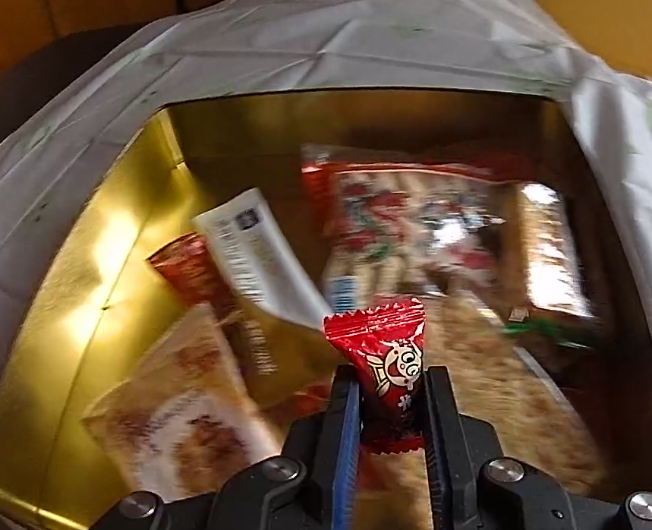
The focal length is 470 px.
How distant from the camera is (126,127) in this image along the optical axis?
0.39 metres

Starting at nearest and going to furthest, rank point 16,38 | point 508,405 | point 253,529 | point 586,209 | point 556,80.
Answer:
point 253,529 → point 508,405 → point 586,209 → point 556,80 → point 16,38

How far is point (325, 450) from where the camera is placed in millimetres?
83

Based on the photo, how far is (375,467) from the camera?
15.8cm

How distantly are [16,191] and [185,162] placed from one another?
0.18 metres

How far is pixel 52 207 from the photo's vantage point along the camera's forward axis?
33.2 centimetres

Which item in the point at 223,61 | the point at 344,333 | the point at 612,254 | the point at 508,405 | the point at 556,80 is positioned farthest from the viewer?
the point at 223,61

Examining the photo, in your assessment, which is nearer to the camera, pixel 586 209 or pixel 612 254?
pixel 612 254

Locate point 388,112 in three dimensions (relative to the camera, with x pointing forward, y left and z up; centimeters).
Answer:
(28.7, -3.9, 9.8)

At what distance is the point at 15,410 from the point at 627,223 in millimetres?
350

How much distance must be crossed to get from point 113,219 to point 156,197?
5.1 cm

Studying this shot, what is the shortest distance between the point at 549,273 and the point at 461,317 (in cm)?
4.5

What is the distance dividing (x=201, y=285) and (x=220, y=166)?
4.73 inches

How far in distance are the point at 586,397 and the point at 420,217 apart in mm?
123

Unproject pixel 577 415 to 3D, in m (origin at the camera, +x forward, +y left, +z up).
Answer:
(0.154, -0.095, -0.059)

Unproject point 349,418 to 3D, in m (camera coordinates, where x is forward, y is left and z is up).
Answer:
(0.095, -0.004, -0.032)

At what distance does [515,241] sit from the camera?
203mm

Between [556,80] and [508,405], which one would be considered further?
[556,80]

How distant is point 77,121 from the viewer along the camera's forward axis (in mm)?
419

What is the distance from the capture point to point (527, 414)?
15.6 cm

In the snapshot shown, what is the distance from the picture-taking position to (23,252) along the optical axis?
304mm

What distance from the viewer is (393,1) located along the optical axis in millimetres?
482

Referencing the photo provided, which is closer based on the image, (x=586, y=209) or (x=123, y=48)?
(x=586, y=209)
